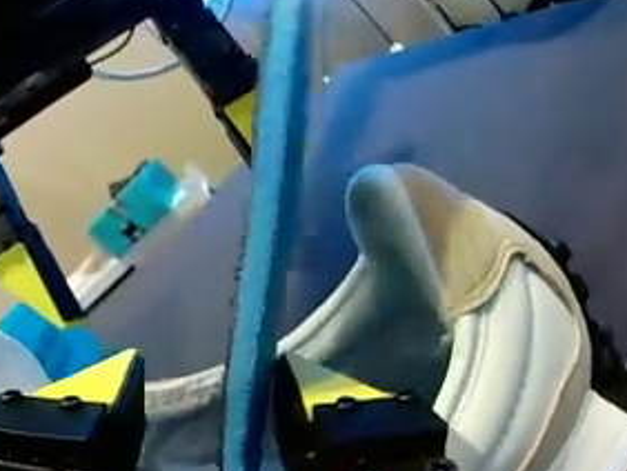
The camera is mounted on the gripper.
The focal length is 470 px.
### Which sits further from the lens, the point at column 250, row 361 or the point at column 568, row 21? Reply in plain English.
It would be the point at column 568, row 21.

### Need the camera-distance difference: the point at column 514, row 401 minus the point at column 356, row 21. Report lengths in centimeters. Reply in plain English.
Approximately -189.9 cm.

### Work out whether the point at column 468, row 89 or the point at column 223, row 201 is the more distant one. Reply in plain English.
The point at column 223, row 201 is more distant.

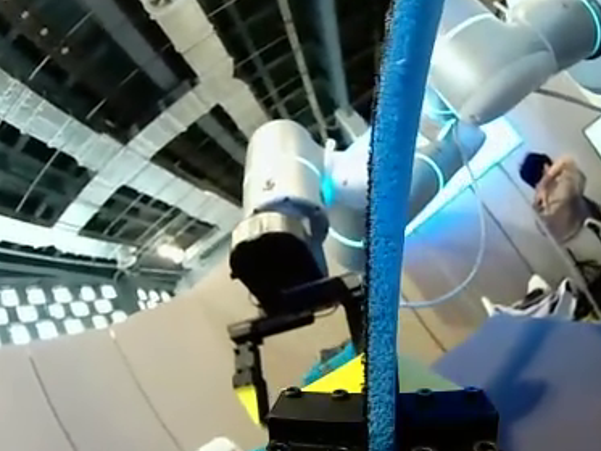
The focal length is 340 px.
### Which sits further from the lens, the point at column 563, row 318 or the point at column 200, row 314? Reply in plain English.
It would be the point at column 200, row 314.

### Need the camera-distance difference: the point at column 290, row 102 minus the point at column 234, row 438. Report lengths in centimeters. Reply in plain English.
Approximately 500.7 cm.

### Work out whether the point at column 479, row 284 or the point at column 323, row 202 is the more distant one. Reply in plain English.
The point at column 479, row 284 is more distant.

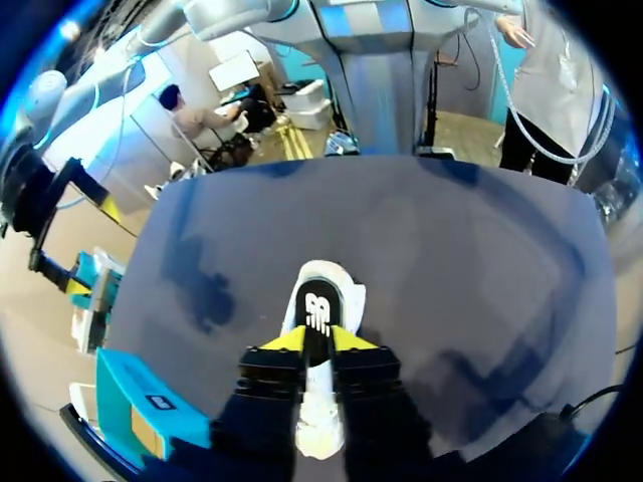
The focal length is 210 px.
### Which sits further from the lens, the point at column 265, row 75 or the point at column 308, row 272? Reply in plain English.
It would be the point at column 265, row 75.

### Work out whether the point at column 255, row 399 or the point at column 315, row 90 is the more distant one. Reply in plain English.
The point at column 315, row 90 is more distant.

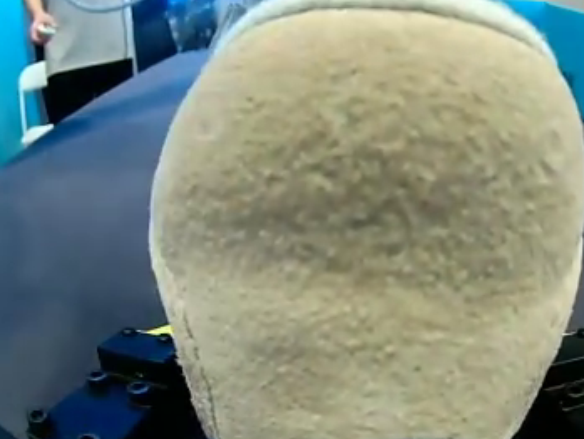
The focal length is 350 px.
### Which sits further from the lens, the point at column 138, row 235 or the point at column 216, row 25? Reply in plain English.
It would be the point at column 216, row 25.

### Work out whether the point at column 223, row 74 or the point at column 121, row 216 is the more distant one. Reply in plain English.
The point at column 121, row 216 is more distant.

